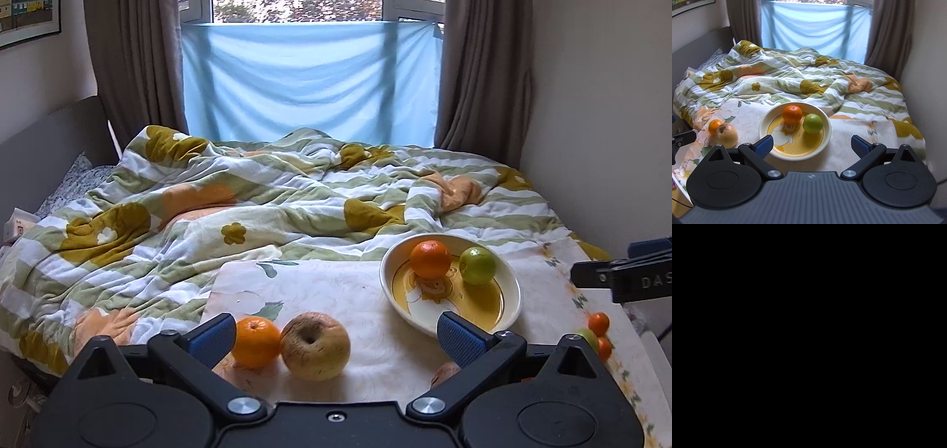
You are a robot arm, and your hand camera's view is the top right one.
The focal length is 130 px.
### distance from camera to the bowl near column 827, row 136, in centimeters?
Maybe 32.0 centimeters.

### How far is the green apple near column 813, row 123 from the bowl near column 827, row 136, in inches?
About 1.9 inches, straight-line.

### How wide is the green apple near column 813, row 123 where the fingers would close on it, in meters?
0.051 meters, roughly.

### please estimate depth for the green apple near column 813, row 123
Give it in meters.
Approximately 0.324 meters.

